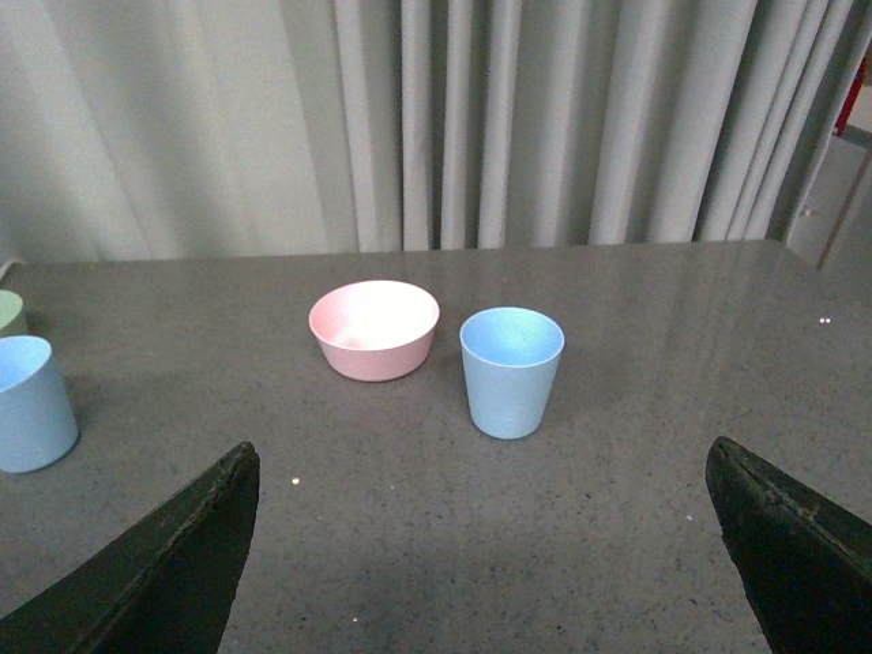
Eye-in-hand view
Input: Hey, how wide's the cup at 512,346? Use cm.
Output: about 6.8 centimetres
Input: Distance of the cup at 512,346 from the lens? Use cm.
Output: about 44.8 centimetres
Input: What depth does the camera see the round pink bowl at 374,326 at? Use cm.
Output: about 56.1 centimetres
